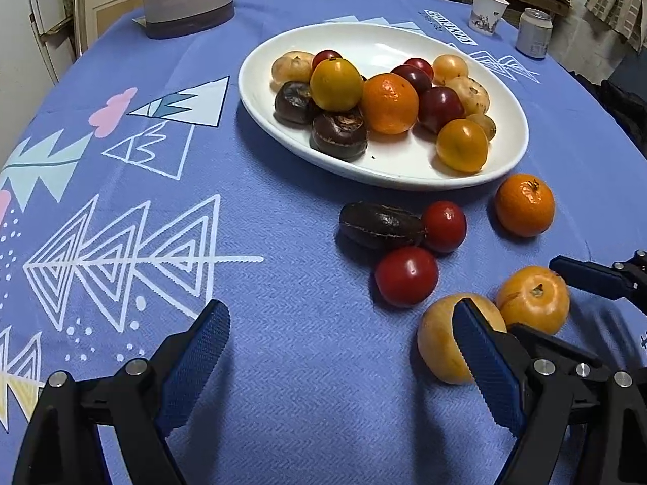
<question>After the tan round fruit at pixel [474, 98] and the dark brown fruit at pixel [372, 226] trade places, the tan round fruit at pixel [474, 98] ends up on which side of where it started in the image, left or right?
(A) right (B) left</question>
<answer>B</answer>
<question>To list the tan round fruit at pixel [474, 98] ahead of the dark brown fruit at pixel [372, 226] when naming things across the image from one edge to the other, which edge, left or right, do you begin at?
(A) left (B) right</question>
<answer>B</answer>
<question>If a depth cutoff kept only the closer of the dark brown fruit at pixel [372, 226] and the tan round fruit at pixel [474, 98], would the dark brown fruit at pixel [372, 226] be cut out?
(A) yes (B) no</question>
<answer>B</answer>
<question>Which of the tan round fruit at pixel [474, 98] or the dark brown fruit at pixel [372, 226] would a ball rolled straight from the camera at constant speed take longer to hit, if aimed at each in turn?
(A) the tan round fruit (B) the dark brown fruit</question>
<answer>A</answer>
